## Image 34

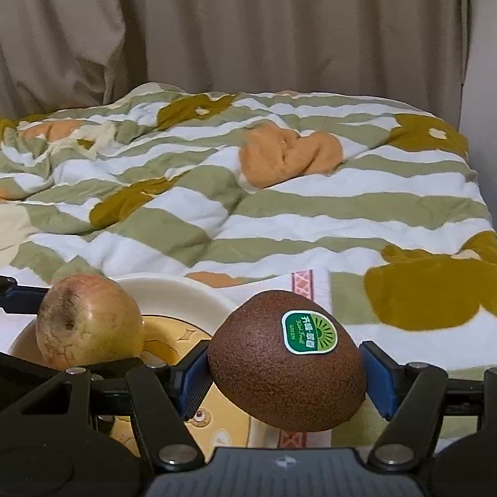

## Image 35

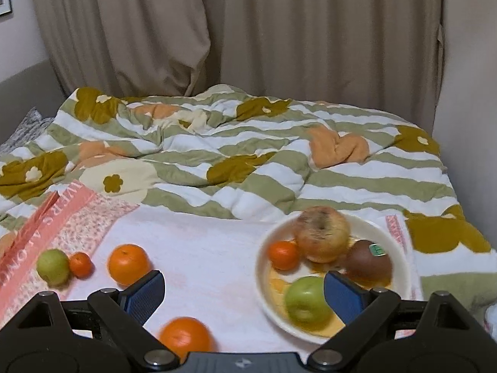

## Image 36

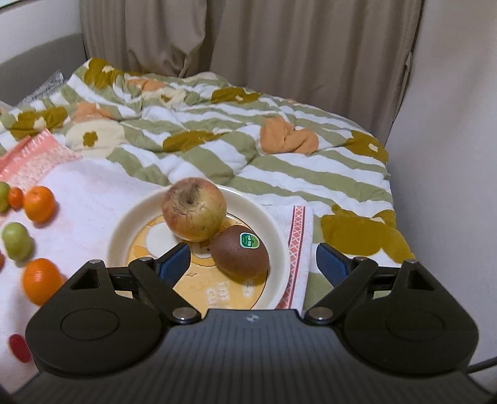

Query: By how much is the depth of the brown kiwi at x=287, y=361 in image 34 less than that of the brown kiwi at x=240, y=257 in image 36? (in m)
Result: 0.111
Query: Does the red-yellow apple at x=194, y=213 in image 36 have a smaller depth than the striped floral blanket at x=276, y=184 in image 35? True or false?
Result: True
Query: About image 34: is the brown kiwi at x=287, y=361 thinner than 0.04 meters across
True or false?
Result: False
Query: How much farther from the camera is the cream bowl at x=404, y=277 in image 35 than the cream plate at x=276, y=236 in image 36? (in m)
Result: 0.049
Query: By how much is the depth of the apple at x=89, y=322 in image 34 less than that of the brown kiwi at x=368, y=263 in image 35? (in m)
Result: 0.127
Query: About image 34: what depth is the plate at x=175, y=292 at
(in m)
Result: 0.254
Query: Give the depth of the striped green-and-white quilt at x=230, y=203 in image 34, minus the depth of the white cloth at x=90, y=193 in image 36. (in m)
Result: 0.374
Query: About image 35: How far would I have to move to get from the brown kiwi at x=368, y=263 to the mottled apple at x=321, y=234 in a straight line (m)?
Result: 0.071
